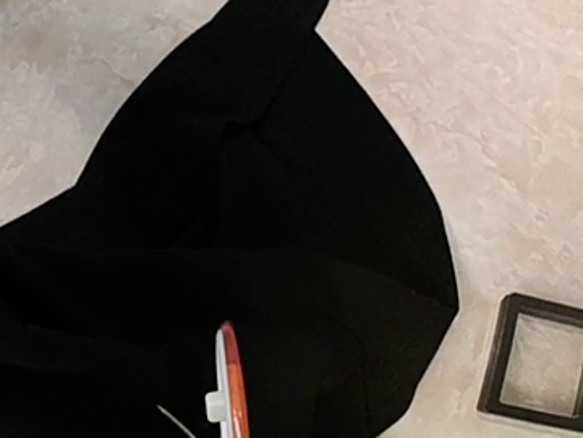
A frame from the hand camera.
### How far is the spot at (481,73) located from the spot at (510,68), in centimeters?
roughly 2.4 centimeters

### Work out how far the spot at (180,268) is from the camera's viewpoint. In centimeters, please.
Roughly 27.9 centimeters from the viewpoint.

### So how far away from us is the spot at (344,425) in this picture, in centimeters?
Close to 27.5 centimeters.

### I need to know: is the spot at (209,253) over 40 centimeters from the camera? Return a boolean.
false

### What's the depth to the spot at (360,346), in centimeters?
28.0 centimeters, roughly.

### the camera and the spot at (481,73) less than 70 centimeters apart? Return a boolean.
true

